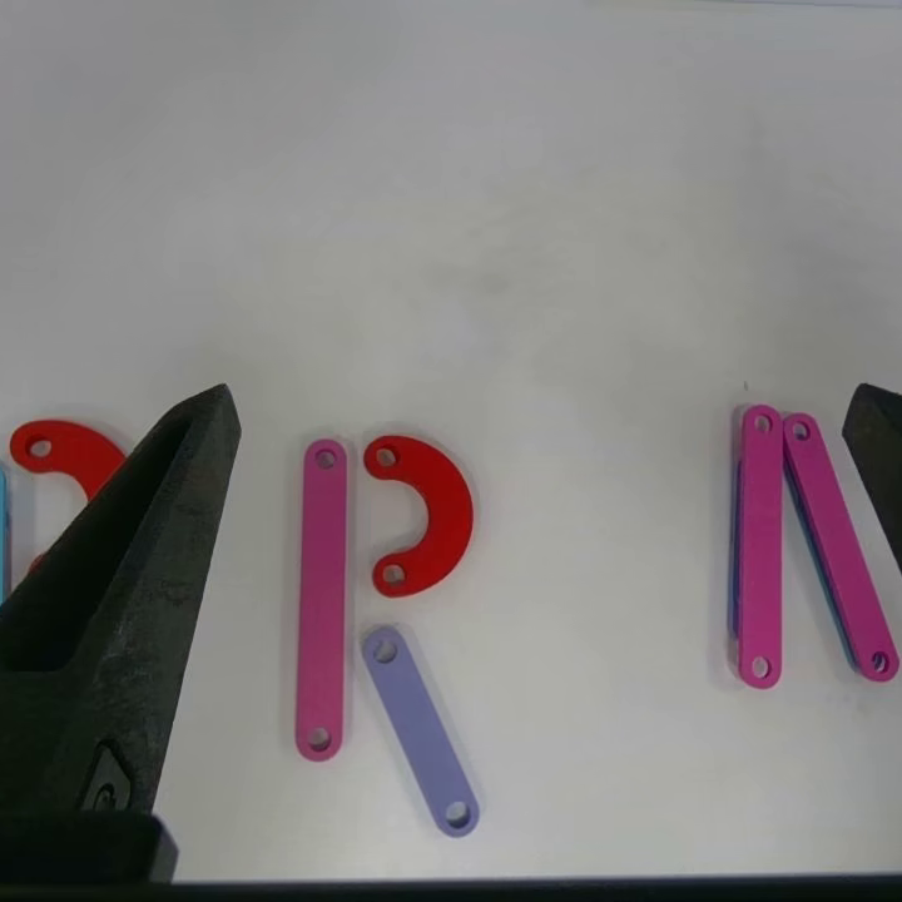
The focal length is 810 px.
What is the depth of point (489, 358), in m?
0.376
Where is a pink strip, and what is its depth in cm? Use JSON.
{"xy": [870, 640], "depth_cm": 37.0}
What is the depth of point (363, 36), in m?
0.404
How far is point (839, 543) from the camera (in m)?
0.380
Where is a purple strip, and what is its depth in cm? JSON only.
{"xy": [429, 753], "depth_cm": 32.4}
